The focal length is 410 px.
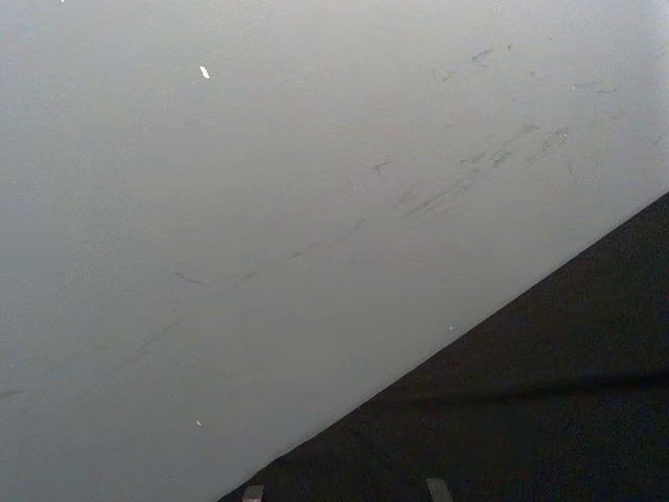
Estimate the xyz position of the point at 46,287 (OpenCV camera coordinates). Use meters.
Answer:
(-0.219, 0.032, 0.308)

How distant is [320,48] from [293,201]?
0.139 metres

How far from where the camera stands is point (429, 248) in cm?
41.8

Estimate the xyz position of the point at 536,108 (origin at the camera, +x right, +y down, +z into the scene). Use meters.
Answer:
(0.223, -0.152, 0.454)

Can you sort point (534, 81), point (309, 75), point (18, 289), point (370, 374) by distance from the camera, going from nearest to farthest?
1. point (18, 289)
2. point (309, 75)
3. point (370, 374)
4. point (534, 81)

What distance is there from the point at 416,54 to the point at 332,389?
33.3 cm

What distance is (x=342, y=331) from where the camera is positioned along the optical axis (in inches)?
15.40

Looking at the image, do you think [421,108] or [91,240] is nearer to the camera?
[91,240]

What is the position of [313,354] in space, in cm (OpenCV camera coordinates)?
(-2.1, 10.1, 38.2)

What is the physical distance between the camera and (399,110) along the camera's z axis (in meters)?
0.398

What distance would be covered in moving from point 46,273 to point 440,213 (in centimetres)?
34.8

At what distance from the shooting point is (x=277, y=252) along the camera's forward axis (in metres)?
0.366

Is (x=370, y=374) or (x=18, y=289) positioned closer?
(x=18, y=289)

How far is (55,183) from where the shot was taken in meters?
0.306

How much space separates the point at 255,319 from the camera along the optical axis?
36.3cm

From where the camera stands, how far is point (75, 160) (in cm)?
31.0

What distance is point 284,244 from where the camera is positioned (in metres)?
0.368

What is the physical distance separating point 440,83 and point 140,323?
356 millimetres

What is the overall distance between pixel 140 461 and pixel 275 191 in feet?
0.825

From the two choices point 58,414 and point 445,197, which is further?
point 445,197

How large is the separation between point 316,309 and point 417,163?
173mm

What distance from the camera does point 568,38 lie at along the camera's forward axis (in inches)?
18.29

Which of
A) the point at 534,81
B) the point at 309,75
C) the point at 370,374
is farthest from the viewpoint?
the point at 534,81
